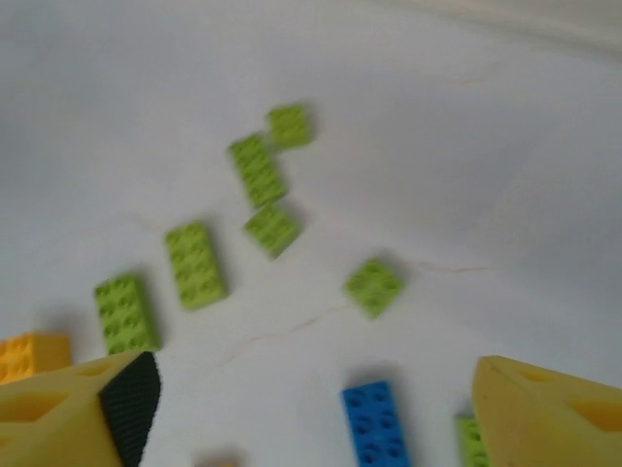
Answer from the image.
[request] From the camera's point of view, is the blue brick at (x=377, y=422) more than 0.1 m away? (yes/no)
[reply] Yes
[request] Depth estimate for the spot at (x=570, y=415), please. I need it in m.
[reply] About 0.06 m
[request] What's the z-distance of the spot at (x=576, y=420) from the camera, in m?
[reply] About 0.06 m
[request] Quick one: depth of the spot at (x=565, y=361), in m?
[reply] About 0.25 m
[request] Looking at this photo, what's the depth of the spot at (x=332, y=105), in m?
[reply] About 0.34 m
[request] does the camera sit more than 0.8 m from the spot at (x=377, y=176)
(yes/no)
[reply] No
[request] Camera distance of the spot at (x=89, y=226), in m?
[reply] About 0.33 m
